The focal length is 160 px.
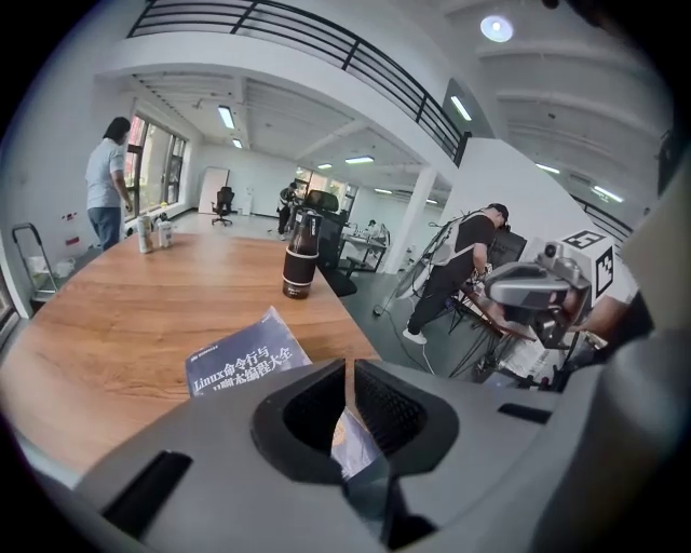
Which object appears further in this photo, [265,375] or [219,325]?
[219,325]

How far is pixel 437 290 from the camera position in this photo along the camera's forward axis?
1.472 m

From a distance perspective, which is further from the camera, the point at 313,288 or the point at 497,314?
the point at 497,314

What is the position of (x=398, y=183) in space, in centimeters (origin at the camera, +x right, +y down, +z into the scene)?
(165.4, -321.7, 491.5)

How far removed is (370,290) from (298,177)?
18.378 feet

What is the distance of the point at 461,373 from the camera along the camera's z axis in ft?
4.472

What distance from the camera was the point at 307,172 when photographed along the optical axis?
17.719ft

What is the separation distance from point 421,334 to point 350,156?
15.423ft

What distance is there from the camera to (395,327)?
6.059 feet

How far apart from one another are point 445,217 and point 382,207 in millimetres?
2703

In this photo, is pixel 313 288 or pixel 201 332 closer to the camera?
pixel 201 332

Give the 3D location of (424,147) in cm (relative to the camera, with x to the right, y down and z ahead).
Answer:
(132.6, -232.0, 227.6)

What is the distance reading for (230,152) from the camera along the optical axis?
4.185 m

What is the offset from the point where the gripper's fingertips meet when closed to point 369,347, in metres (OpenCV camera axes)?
(0.043, 0.121, 0.285)

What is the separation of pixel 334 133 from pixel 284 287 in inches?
151.51

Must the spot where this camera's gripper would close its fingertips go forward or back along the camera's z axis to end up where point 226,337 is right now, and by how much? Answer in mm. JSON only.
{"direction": "forward", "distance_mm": 114}

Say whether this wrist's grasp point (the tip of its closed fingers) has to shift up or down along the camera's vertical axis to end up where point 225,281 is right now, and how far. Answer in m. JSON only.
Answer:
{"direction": "up", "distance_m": 0.045}

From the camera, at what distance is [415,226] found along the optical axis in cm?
313.3

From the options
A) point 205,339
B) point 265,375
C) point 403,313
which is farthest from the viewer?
point 403,313

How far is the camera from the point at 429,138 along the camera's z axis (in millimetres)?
2211

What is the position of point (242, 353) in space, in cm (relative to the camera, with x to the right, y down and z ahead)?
(-16.0, 11.2, 20.6)

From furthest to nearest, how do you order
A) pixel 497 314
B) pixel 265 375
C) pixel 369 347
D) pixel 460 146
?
pixel 460 146, pixel 497 314, pixel 369 347, pixel 265 375

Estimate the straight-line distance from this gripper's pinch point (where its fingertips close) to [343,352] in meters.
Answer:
0.272

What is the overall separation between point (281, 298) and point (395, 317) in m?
1.835

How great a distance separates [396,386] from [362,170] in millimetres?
6105

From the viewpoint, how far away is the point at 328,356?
33.3cm

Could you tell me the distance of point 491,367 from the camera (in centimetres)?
142.5
